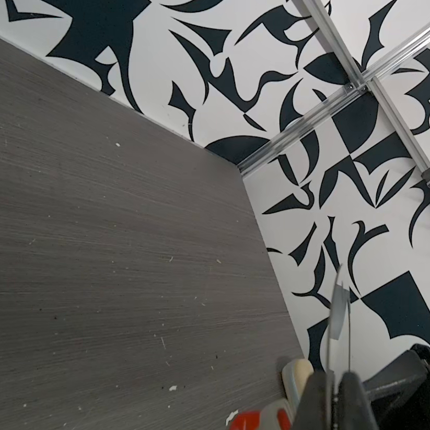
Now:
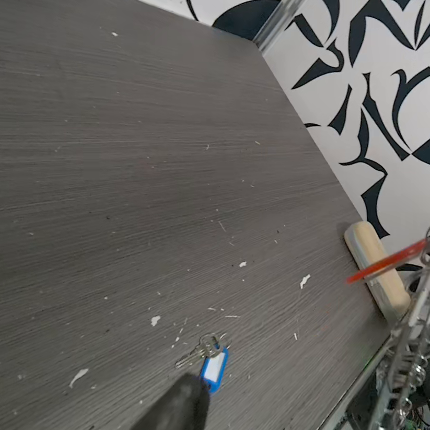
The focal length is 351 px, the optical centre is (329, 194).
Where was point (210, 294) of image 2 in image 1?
[131, 417]
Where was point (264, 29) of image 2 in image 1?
[249, 158]
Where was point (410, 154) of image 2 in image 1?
[359, 298]
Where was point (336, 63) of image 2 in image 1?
[307, 202]
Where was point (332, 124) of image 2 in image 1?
[292, 254]
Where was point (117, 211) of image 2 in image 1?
[66, 311]
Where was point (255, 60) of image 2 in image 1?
[235, 183]
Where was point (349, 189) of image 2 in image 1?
[297, 321]
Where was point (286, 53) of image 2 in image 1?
[264, 182]
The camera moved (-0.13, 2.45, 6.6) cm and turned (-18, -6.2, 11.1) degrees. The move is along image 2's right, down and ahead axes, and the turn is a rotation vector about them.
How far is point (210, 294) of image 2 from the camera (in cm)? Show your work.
Same point in image 1: (131, 417)
Lens distortion: small, but non-square pixels can throw off triangulation
Estimated depth ≈ 41.1 cm
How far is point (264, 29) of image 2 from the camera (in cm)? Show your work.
Same point in image 1: (249, 158)
Lens distortion: small, but non-square pixels can throw off triangulation
Estimated depth ≈ 91.6 cm
